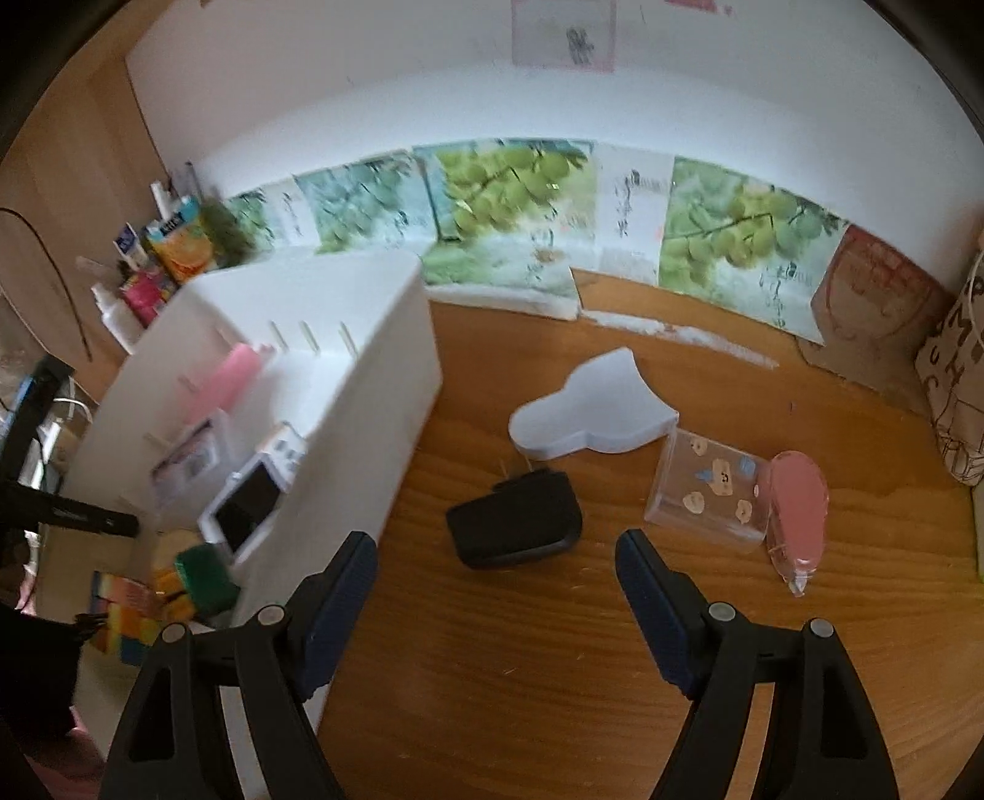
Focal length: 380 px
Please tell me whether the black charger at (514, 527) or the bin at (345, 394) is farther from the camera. the black charger
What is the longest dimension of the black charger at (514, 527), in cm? 5.9 centimetres
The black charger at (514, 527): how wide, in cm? 3.8 centimetres
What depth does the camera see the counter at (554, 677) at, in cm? 14.4 centimetres
